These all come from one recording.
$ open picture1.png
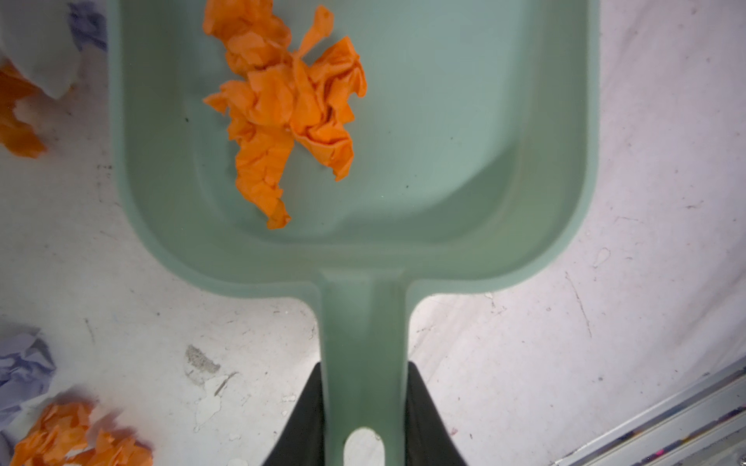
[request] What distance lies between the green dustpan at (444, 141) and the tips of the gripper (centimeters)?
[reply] 8.9 centimeters
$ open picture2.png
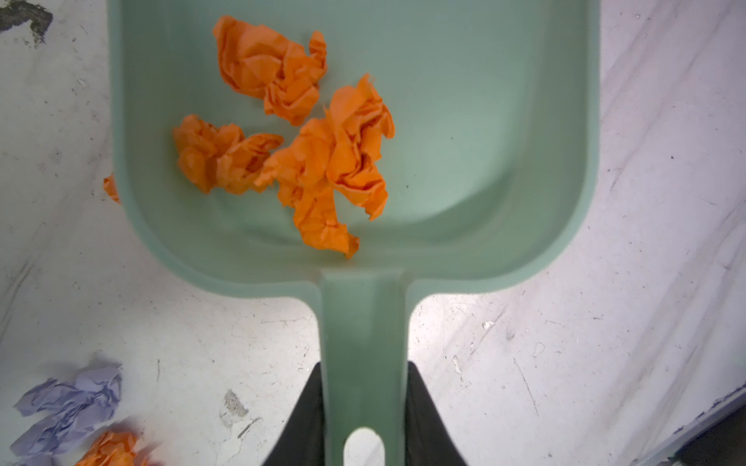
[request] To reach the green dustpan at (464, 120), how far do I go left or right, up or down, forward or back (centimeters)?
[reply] right: 3.9 centimeters; up: 7.7 centimeters; forward: 4.5 centimeters
